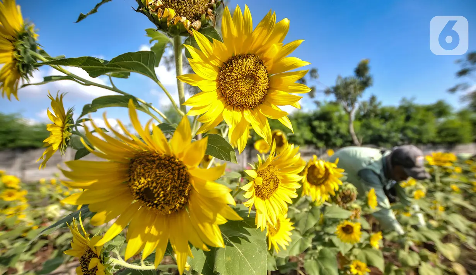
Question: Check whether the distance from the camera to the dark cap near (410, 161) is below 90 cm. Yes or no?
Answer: No

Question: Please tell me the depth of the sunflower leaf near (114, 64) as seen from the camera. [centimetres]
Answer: 32.5 cm

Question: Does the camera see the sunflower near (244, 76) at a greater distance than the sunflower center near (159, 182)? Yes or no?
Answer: Yes

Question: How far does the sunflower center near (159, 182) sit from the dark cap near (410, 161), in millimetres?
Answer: 1271 mm

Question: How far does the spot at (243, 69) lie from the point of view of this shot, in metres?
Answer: 0.351 m

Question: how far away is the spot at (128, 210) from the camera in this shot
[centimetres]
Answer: 28.4 cm

